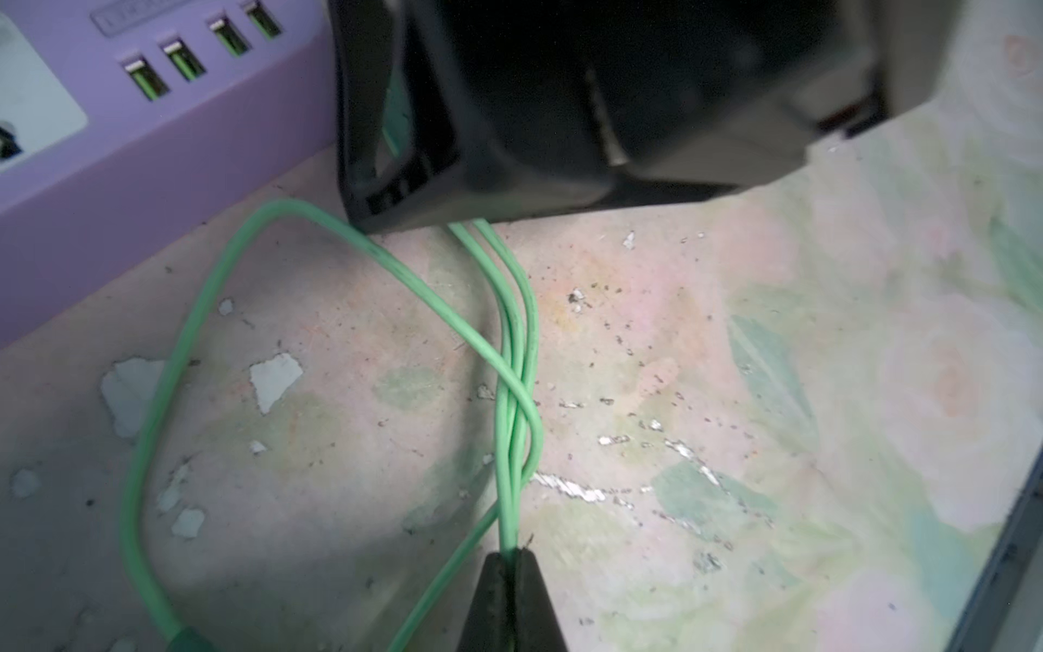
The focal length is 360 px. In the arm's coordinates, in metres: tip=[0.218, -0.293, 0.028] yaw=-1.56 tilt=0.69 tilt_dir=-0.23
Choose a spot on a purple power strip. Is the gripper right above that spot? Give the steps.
Purple power strip: at (114, 191)
Going straight down, the gripper lands at: (510, 556)
Error right in the picture ≈ -0.096 m
Error up in the picture ≈ 0.082 m
Picture right, in the arm's axes = (cos(yaw), sin(yaw)) = (cos(-1.56), sin(-1.56)) = (0.011, -1.000)
Picture up, in the arm's axes = (-sin(yaw), cos(yaw)) = (1.000, 0.011)
Move = error right × picture right + error up × picture up = -0.096 × (0.011, -1.000) + 0.082 × (1.000, 0.011) = (0.081, 0.097) m
Goal = tip + move = (0.218, -0.293) + (0.081, 0.097) = (0.299, -0.196) m
Length of the move = √(0.081² + 0.097²) = 0.126 m
Lined up (within 0.02 m)? 0.126 ≥ 0.02, so no
